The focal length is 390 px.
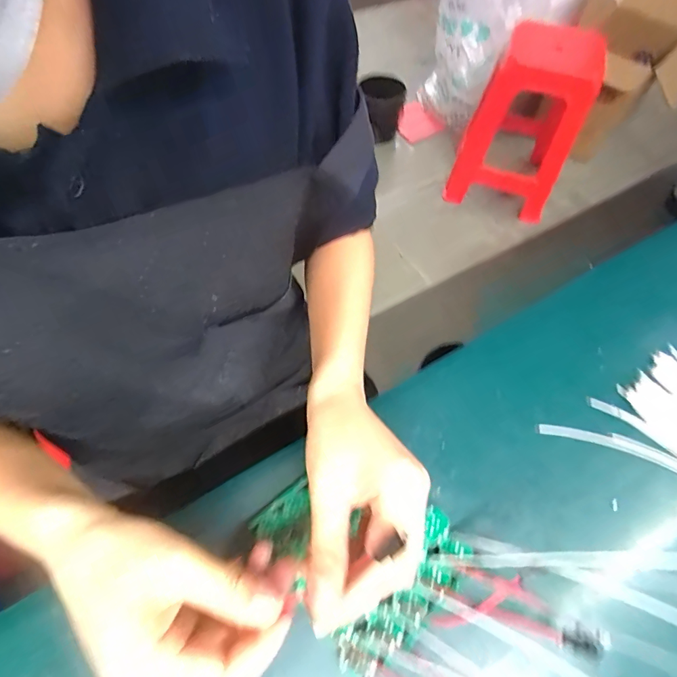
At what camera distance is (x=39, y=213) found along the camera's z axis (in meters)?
0.158

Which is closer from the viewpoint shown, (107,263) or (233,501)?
(107,263)

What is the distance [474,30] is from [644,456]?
1570 millimetres

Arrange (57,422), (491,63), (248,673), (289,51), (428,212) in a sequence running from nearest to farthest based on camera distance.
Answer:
1. (248,673)
2. (289,51)
3. (57,422)
4. (491,63)
5. (428,212)

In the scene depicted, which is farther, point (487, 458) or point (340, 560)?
point (487, 458)

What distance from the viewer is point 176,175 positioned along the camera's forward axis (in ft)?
0.639

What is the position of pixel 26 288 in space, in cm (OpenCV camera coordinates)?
(-14.6, -2.3, 18.1)

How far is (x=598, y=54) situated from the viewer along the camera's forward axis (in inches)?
45.09

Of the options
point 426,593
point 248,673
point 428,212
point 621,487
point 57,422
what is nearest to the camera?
point 248,673

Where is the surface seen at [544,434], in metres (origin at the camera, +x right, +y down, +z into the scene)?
(0.167, 0.078, 0.315)

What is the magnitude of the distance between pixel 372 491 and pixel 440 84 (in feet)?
6.068

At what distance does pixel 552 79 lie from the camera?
46.58 inches

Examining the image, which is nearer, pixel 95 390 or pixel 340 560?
pixel 340 560

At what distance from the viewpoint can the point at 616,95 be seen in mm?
1390

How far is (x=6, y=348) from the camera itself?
198 mm

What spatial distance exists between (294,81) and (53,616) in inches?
13.89

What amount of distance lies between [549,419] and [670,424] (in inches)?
3.75

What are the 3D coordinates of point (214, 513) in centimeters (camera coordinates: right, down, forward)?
(-8.8, 12.4, 27.6)

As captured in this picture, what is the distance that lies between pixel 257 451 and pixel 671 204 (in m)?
1.794

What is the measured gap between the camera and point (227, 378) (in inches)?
13.24

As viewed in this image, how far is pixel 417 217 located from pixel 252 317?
62.17 inches

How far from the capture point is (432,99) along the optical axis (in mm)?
1669

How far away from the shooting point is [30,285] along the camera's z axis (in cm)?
18.1
